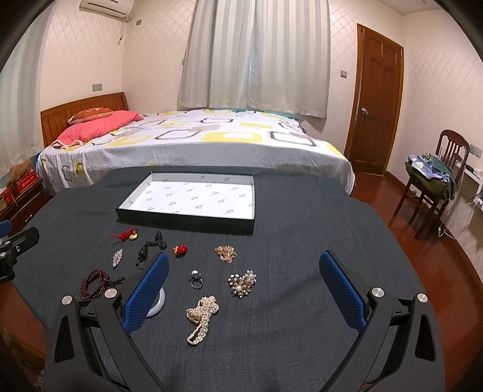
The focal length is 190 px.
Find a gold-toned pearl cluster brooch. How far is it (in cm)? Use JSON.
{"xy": [241, 283], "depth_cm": 26.0}
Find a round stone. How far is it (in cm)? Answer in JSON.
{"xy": [196, 279], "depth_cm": 27.5}
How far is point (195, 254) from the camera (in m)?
0.320
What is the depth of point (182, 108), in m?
1.856
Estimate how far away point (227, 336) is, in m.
0.198
